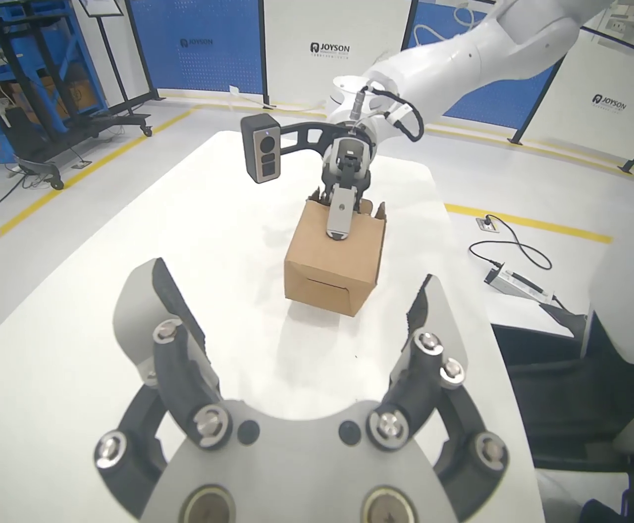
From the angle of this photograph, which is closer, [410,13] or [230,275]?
[230,275]

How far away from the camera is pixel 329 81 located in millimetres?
2558

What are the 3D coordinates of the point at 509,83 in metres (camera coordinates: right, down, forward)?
(2.181, -1.926, 2.273)

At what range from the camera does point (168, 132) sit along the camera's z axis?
7.357ft

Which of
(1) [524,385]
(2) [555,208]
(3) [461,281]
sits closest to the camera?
(3) [461,281]

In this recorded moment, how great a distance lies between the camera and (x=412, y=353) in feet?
0.258

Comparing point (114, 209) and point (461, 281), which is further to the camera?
point (114, 209)

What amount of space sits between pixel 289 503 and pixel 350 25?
321.1cm

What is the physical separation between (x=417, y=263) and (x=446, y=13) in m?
2.977

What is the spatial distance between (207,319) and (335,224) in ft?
0.620

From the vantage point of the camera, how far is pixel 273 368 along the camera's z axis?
25.1 centimetres

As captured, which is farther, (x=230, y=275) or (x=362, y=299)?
(x=230, y=275)

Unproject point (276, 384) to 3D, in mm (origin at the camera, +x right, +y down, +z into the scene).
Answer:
(-27, 121, 240)

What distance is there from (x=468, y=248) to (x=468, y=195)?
634 mm

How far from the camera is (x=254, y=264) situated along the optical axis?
13.73 inches

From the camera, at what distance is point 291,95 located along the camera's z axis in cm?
273.8

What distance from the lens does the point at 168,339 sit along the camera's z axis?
77mm

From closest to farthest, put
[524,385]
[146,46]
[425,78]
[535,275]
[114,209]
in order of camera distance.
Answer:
[425,78] < [524,385] < [535,275] < [114,209] < [146,46]

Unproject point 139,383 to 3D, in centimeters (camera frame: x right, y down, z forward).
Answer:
(-16.4, 11.7, 22.8)

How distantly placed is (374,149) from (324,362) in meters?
0.271

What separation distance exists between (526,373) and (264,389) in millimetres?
675

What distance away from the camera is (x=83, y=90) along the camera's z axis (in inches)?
82.24

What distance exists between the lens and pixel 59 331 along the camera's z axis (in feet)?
0.829
